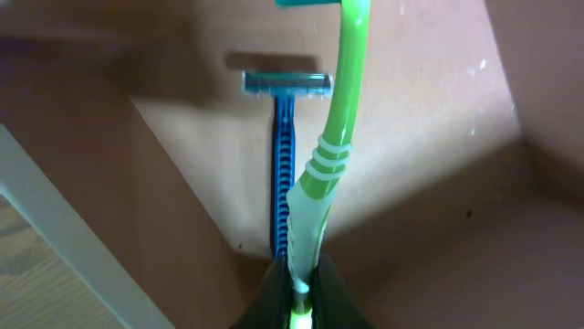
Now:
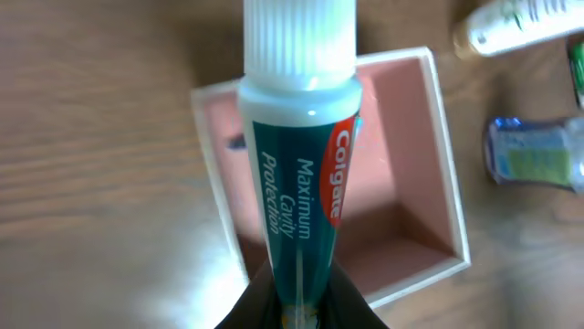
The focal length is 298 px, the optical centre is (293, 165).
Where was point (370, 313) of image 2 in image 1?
on the gripper
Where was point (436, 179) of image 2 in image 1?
out of view
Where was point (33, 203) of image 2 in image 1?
out of view
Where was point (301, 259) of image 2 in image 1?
moved
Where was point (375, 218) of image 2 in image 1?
[482, 175]
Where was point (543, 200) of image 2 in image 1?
out of view
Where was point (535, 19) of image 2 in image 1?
out of view
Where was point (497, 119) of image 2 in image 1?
out of view
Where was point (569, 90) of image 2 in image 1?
out of view
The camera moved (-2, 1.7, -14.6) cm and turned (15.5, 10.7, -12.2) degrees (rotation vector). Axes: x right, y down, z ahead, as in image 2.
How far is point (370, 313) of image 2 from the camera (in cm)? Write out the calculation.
Same point in image 1: it moves with the camera, so can't triangulate
Depth ≈ 5.9 cm
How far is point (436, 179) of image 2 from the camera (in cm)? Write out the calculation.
Same point in image 1: out of view, so can't triangulate
Depth ≈ 27.0 cm
